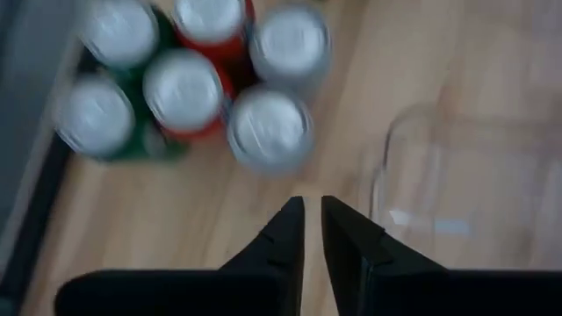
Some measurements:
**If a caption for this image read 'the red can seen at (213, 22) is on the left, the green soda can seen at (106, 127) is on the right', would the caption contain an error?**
yes

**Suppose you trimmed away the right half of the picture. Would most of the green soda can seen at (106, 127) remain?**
yes

